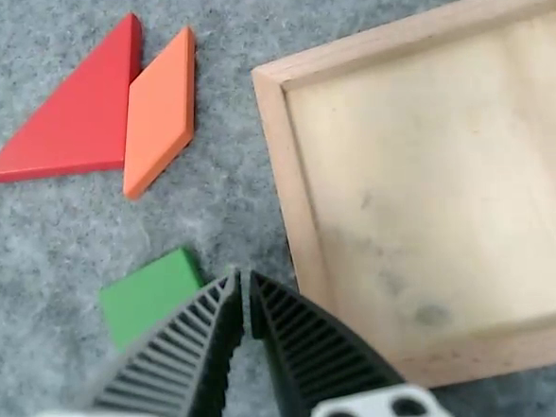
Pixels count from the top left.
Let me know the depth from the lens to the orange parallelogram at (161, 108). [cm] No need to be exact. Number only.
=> 16
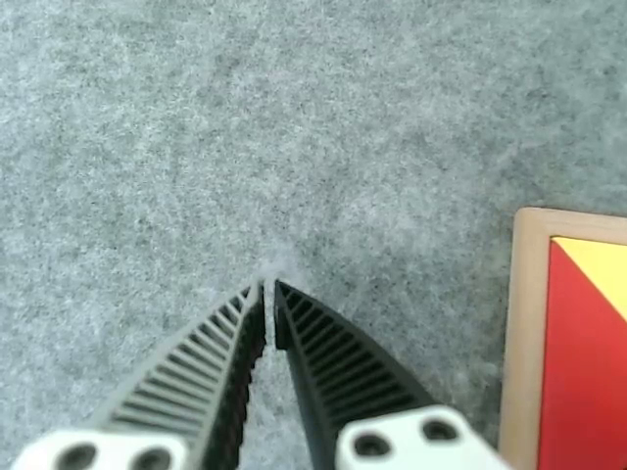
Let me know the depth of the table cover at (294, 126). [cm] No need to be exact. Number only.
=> 18
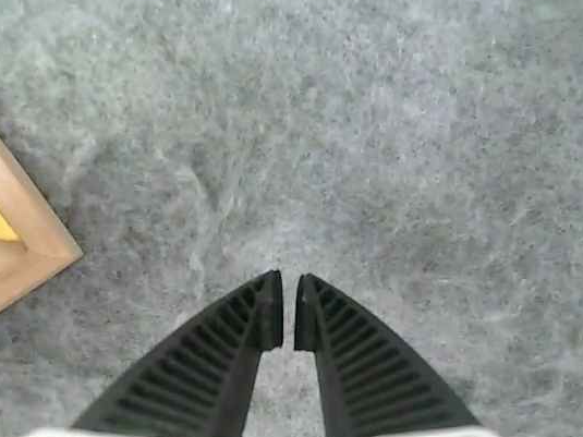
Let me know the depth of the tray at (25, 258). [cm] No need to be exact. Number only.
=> 16
